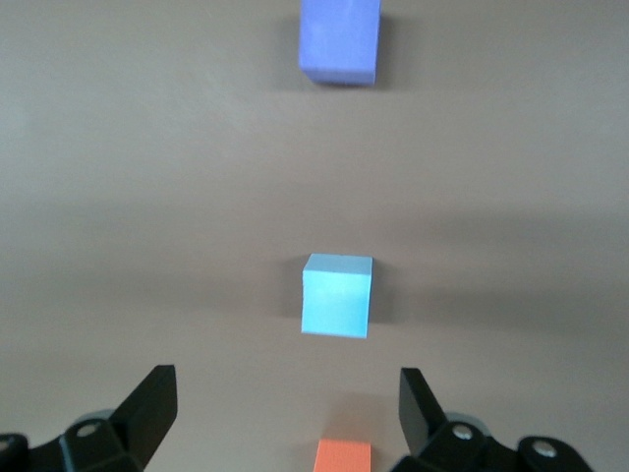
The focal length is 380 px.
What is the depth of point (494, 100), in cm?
34.2
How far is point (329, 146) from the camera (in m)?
0.370
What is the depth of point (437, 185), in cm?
36.5
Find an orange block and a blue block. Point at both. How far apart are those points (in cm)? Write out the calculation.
Orange block: at (337, 456), depth ≈ 42.2 cm
Blue block: at (339, 29), depth ≈ 29.3 cm
Gap across the image ≈ 40.6 cm
Depth gap = 42.2 − 29.3 = 12.9 cm
Total distance = √(gap across the image² + depth gap²) = √(40.6² + 12.9²) = 42.6 cm
